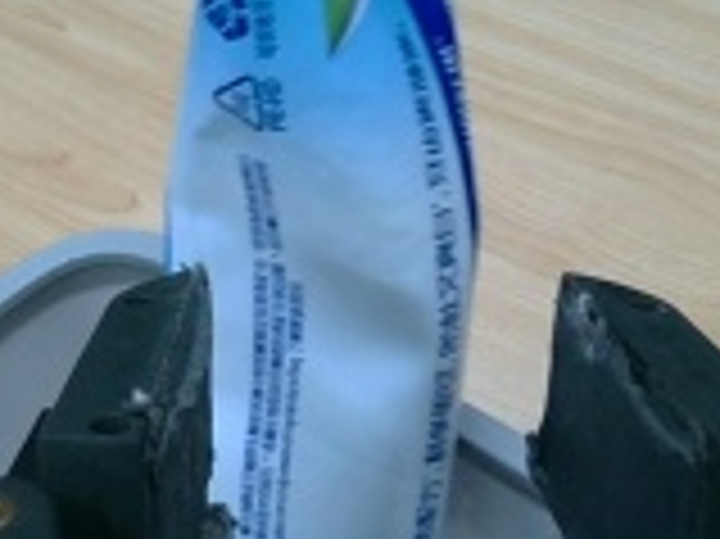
From the look of it, the upright blue-white packet @ (328, 233) is 11.7 centimeters from the camera.
The range from the camera to pixel (509, 355) is 29.0 centimeters.
The camera's distance to pixel (536, 264) comes out to 31.4 centimeters.
Between pixel (423, 201) and pixel (554, 201), the one closer to the camera is pixel (423, 201).
Seen from the camera, pixel (509, 11) lies at a depth of 40.7 centimeters.
Pixel (206, 310) and the upright blue-white packet @ (328, 233) are 1.8 centimeters apart.
